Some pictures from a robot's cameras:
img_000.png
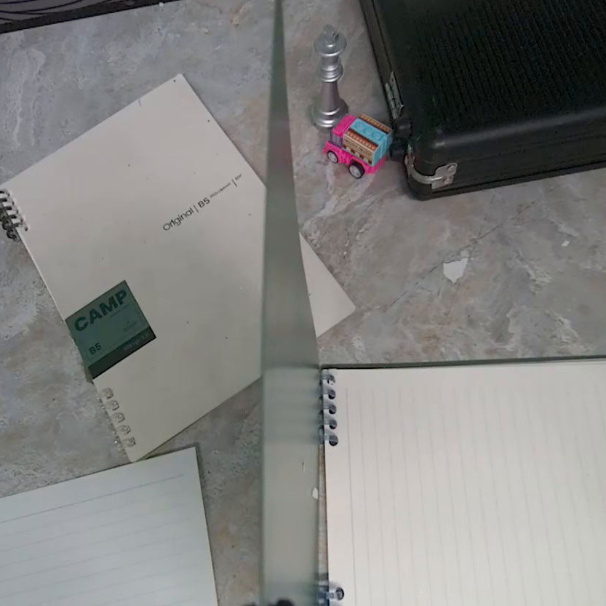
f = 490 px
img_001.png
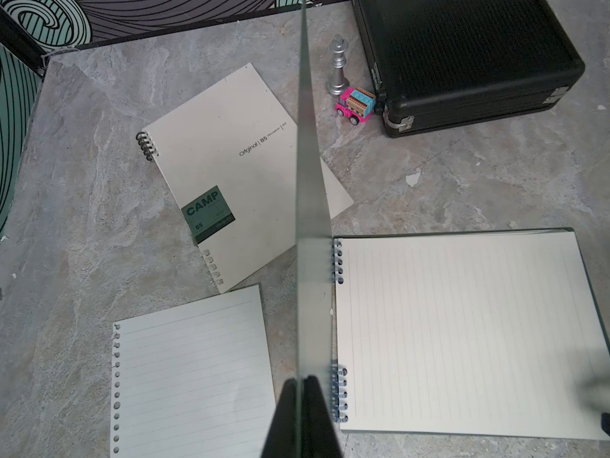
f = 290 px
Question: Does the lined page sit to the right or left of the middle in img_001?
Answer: Left.

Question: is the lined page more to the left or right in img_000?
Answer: Left.

